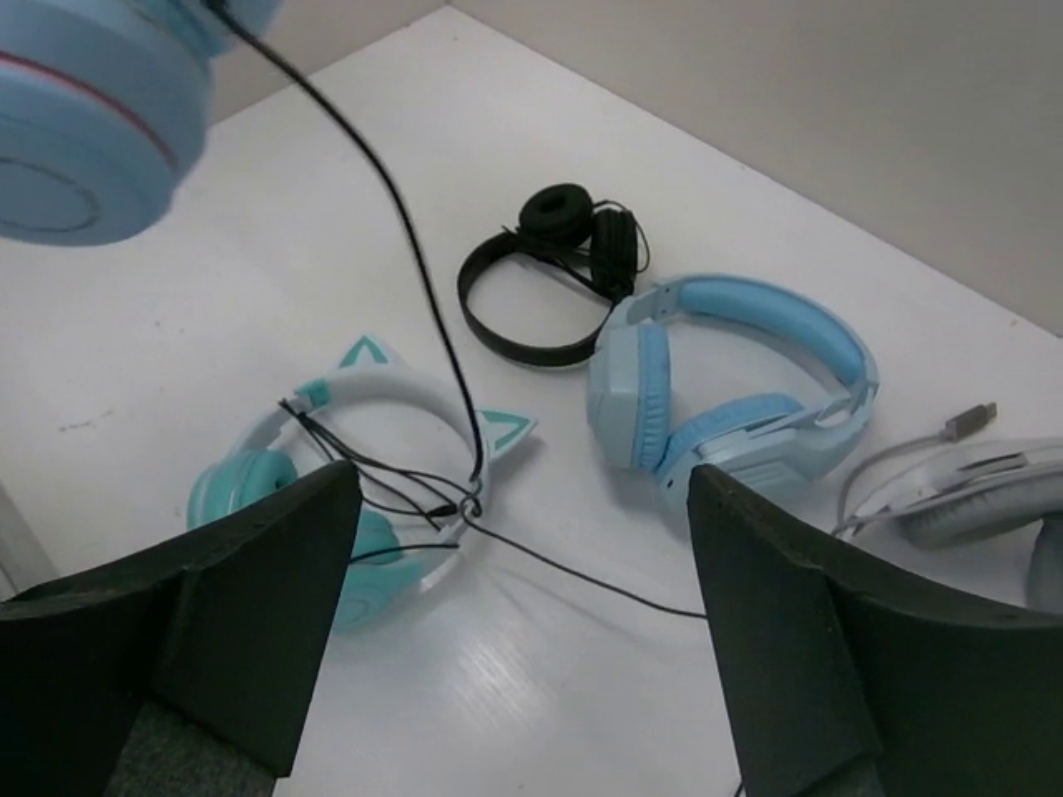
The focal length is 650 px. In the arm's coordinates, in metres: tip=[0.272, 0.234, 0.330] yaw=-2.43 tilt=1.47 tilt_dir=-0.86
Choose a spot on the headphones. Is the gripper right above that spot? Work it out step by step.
Headphones: pixel (776, 444)
Spot straight below the gripper: (549, 705)
Gap right in the picture ≈ 0.141 m
Gap up in the picture ≈ 0.133 m
Picture right, in the arm's axes = (cos(yaw), sin(yaw)) = (cos(-2.43), sin(-2.43)) = (-0.757, -0.653)
Picture up, in the arm's axes = (-sin(yaw), cos(yaw)) = (0.653, -0.757)
Move = gap right × picture right + gap up × picture up = 0.141 × (-0.757, -0.653) + 0.133 × (0.653, -0.757) = (-0.020, -0.193) m
Target = tip + move = (0.272, 0.234) + (-0.020, -0.193) = (0.252, 0.041) m
Distance to move = √((-0.020)² + (-0.193)²) = 0.194 m
Lined up (within 0.02 m)? 0.194 ≥ 0.02, so no
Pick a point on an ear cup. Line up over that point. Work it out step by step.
Ear cup: pixel (754, 410)
Spot straight below the gripper: (549, 705)
Gap right in the picture ≈ 0.132 m
Gap up in the picture ≈ 0.157 m
Picture right, in the arm's axes = (cos(yaw), sin(yaw)) = (cos(-2.43), sin(-2.43)) = (-0.757, -0.653)
Picture up, in the arm's axes = (-sin(yaw), cos(yaw)) = (0.653, -0.757)
Move = gap right × picture right + gap up × picture up = 0.132 × (-0.757, -0.653) + 0.157 × (0.653, -0.757) = (0.003, -0.205) m
Target = tip + move = (0.272, 0.234) + (0.003, -0.205) = (0.275, 0.029) m
Distance to move = √(0.003² + (-0.205)²) = 0.205 m
Lined up before the move (within 0.02 m)? 0.205 ≥ 0.02, so no
